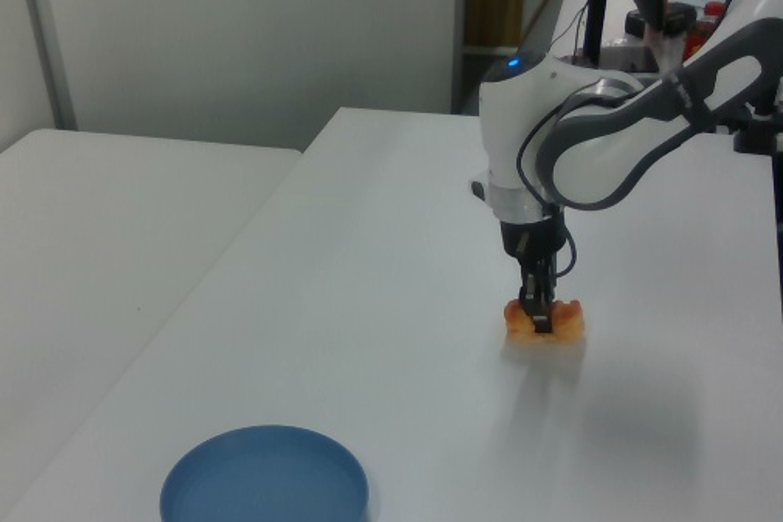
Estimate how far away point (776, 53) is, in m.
0.848
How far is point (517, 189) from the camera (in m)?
1.078
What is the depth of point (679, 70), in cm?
88.8
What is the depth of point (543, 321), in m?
1.212
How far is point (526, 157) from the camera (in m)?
1.052
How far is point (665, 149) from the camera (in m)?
0.919
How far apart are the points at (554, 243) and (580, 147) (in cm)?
20.7
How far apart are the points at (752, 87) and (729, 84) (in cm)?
2.1
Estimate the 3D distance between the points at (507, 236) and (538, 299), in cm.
8.5
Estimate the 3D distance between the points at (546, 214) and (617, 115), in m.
0.188
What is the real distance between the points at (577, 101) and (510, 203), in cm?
14.5
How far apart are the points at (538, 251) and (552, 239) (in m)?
0.021
